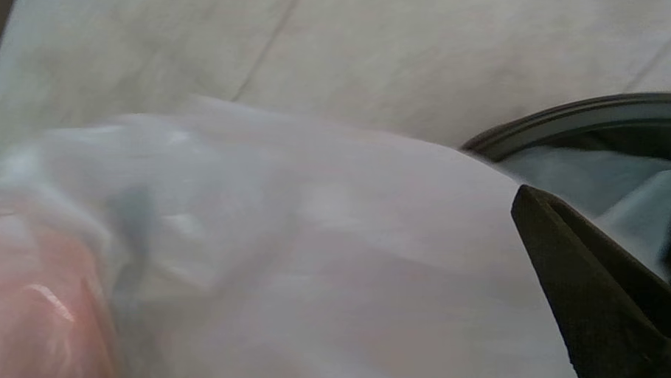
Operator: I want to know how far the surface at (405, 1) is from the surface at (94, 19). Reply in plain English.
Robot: Approximately 36.3 centimeters.
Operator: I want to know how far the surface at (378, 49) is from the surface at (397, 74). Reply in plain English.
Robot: Approximately 3.1 centimeters.
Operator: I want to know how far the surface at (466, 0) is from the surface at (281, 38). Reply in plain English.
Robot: Approximately 18.4 centimeters.
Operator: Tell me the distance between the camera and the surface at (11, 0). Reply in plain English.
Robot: 57.4 centimeters from the camera.
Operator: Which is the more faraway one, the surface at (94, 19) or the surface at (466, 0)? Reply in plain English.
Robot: I'd go with the surface at (94, 19).
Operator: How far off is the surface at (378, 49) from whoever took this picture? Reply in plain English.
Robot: I'd estimate 48.5 centimeters.
